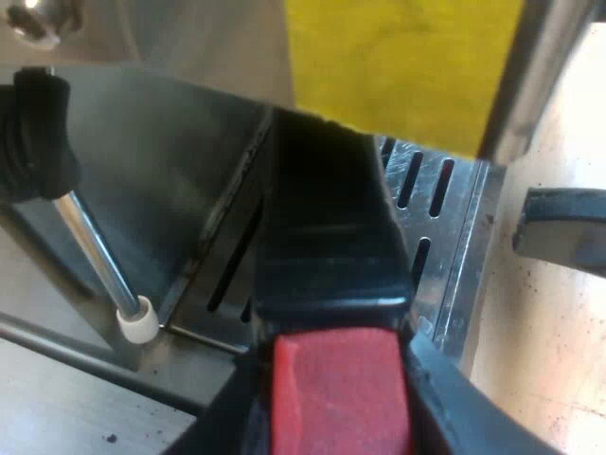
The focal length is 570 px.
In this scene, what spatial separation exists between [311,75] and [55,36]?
3.0 centimetres

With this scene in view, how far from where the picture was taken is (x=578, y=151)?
33.4 cm

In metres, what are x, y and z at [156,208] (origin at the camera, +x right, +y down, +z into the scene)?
(-0.063, -0.014, 0.234)

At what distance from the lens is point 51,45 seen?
68 mm

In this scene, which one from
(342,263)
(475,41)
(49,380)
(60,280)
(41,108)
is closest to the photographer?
(475,41)

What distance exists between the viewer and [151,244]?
0.773ft

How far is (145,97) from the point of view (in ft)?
0.696

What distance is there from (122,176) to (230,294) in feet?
0.240

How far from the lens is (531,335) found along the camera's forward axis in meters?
0.295

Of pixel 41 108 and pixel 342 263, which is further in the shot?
pixel 41 108

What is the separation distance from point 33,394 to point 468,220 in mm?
204

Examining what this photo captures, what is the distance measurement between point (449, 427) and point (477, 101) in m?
0.044

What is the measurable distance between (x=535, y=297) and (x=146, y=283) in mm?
199

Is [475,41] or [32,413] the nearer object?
[475,41]

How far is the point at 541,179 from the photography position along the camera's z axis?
1.061 feet

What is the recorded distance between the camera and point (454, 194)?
0.919 feet

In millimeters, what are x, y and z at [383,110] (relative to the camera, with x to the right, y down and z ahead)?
(8, -15, 65)

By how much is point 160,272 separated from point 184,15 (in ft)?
0.629

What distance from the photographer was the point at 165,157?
233 mm

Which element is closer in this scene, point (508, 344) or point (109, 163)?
point (109, 163)

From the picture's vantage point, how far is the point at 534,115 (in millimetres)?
62

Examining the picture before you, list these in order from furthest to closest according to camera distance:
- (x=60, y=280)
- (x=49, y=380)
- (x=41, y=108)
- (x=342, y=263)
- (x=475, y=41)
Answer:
(x=49, y=380), (x=60, y=280), (x=41, y=108), (x=342, y=263), (x=475, y=41)

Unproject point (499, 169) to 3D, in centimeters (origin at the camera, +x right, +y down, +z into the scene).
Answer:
(9.5, -3.7, 29.0)
